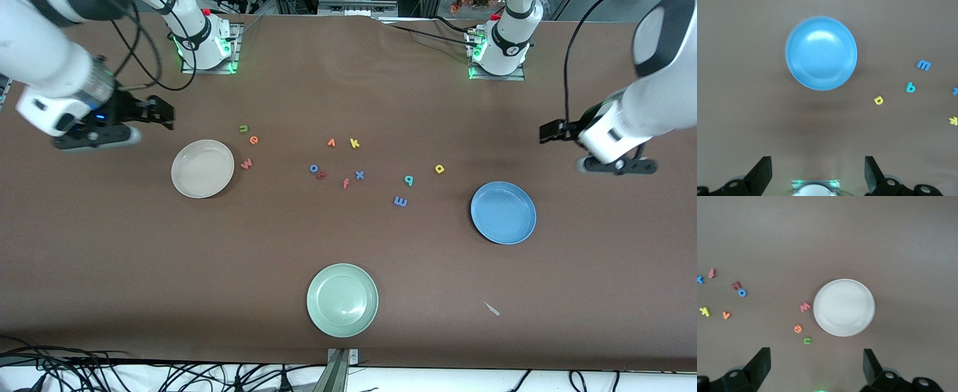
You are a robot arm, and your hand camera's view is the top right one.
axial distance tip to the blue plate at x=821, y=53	30.3 cm.
